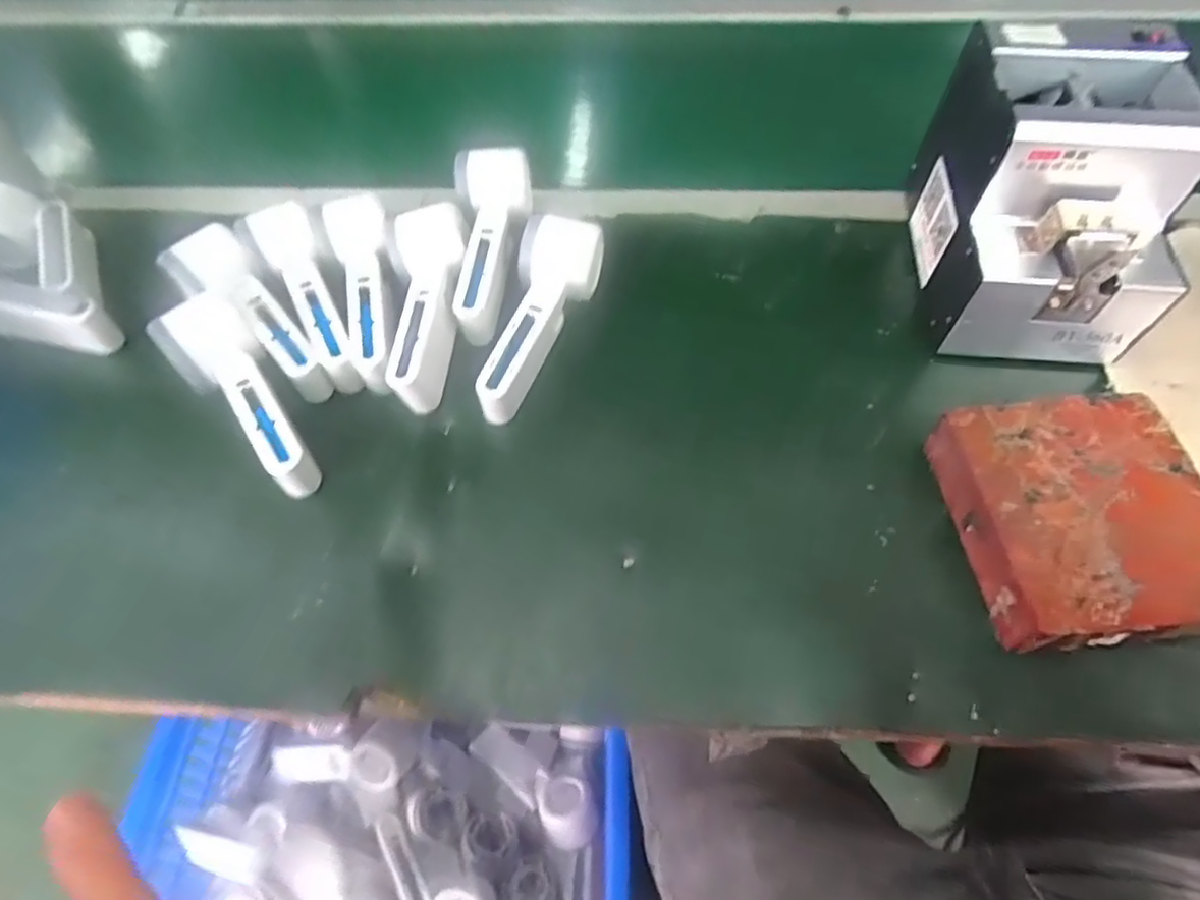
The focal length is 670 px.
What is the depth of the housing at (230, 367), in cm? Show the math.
Edge pixels: (178, 306), (319, 487)
Actual span: about 15.5 cm
Span in the image = sqrt((319 - 178)^2 + (487 - 306)^2) = 229 px
Depth = focal length * actual span / span in the image = 670 * 15.5 / 229 = 45.3 cm
